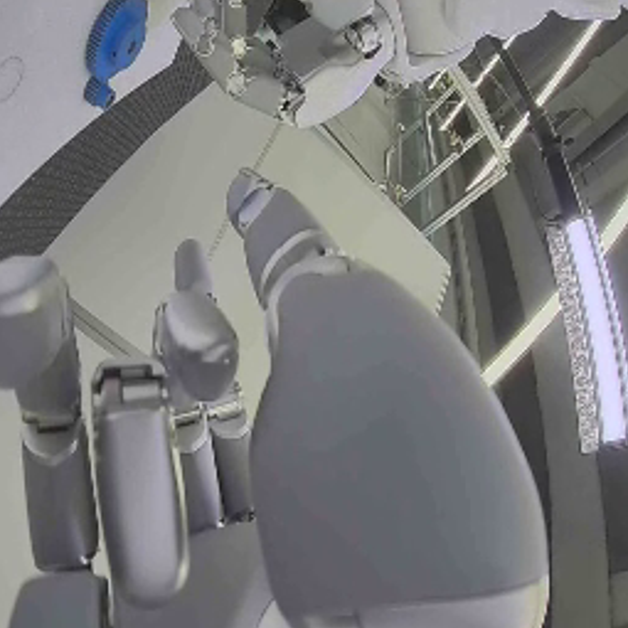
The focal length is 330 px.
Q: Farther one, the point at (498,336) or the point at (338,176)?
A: the point at (498,336)
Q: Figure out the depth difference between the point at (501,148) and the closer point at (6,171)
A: about 113 cm
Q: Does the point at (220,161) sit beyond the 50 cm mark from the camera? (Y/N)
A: Y
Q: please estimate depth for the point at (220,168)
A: about 123 cm
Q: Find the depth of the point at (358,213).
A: about 147 cm
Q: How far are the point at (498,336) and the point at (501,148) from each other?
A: about 160 cm
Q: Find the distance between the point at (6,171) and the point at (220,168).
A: about 114 cm
